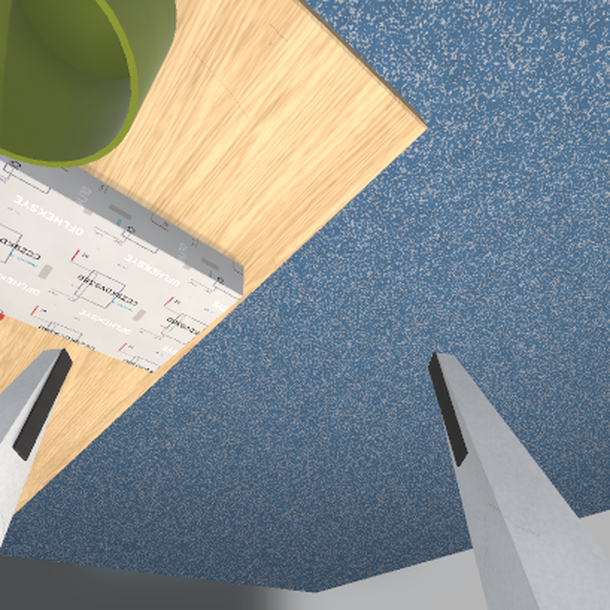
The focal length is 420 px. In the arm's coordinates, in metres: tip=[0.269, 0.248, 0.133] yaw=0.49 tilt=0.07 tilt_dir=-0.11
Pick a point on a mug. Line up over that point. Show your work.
Mug: at (27, 20)
Spot straight below the gripper: (255, 71)
Error right in the picture ≈ -0.133 m
Error up in the picture ≈ 0.033 m
Picture right, in the arm's axes = (cos(yaw), sin(yaw)) = (cos(0.49), sin(0.49)) = (0.882, 0.471)
Picture up, in the arm's axes = (-sin(yaw), cos(yaw)) = (-0.471, 0.882)
Move = error right * picture right + error up * picture up = -0.133 * (0.882, 0.471) + 0.033 * (-0.471, 0.882) = (-0.133, -0.034) m
New position = tip + move = (0.269, 0.248) + (-0.133, -0.034) = (0.136, 0.214) m
Distance to move = sqrt((-0.133)^2 + (-0.034)^2) = 0.137 m
Lined up before moving (within 0.02 m)? 0.137 >= 0.02, so no
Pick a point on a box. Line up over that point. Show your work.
Box: at (58, 252)
Spot straight below the gripper: (255, 71)
Error right in the picture ≈ -0.158 m
Error up in the picture ≈ -0.120 m
Picture right, in the arm's axes = (cos(yaw), sin(yaw)) = (cos(0.49), sin(0.49)) = (0.882, 0.471)
Picture up, in the arm's axes = (-sin(yaw), cos(yaw)) = (-0.471, 0.882)
Move = error right * picture right + error up * picture up = -0.158 * (0.882, 0.471) + (-0.120) * (-0.471, 0.882) = (-0.083, -0.180) m
New position = tip + move = (0.269, 0.248) + (-0.083, -0.180) = (0.186, 0.068) m
Distance to move = sqrt((-0.083)^2 + (-0.180)^2) = 0.198 m
Lined up before moving (within 0.02 m)? 0.198 >= 0.02, so no
